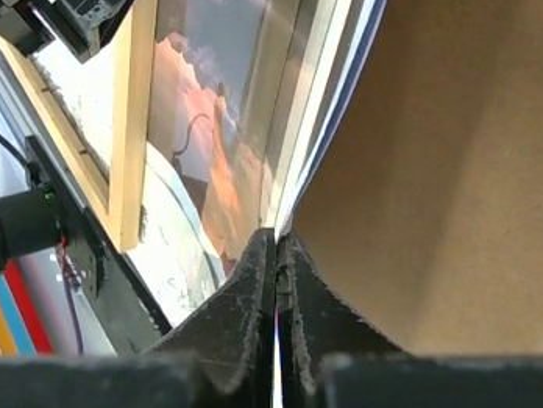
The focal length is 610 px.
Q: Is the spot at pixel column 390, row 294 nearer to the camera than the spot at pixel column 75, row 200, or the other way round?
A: spot at pixel column 390, row 294
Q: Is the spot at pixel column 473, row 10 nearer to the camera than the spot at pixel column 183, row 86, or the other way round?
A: spot at pixel column 473, row 10
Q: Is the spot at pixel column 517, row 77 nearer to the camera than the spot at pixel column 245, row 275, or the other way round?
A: spot at pixel column 245, row 275
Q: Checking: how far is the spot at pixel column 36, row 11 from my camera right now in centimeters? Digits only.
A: 23.6
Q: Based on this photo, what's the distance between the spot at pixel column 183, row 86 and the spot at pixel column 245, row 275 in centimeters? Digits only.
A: 24.2
